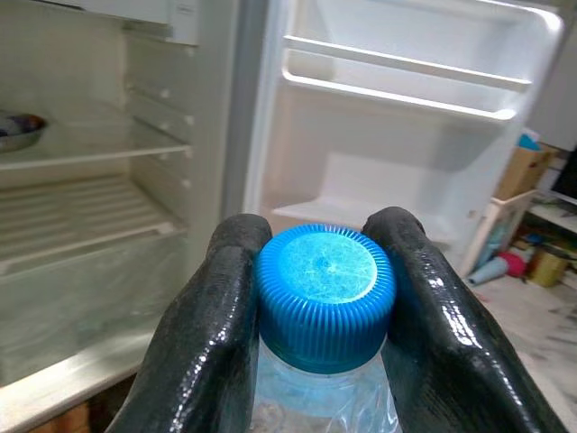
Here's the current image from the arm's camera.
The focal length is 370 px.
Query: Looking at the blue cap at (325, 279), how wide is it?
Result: 2.6 centimeters
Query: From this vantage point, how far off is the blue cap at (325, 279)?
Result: 7.2 centimeters
